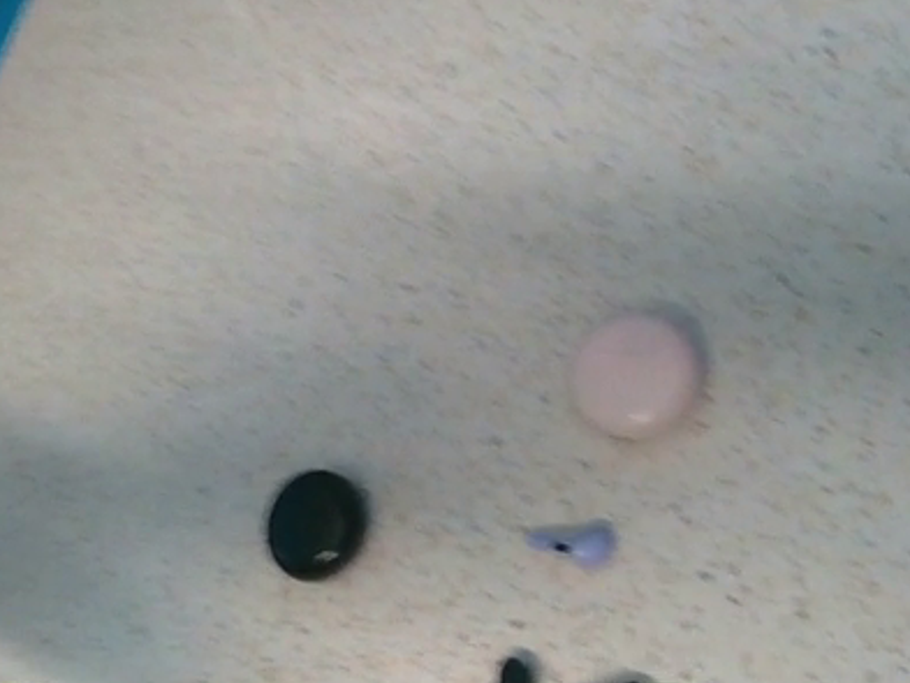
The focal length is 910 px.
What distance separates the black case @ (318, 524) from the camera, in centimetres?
38.7 centimetres
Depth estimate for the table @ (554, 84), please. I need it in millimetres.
418 millimetres
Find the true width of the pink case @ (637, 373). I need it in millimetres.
47 millimetres
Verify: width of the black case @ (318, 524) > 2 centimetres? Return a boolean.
true
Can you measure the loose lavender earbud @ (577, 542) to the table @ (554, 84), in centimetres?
21.5 centimetres
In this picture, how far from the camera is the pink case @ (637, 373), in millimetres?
331 millimetres
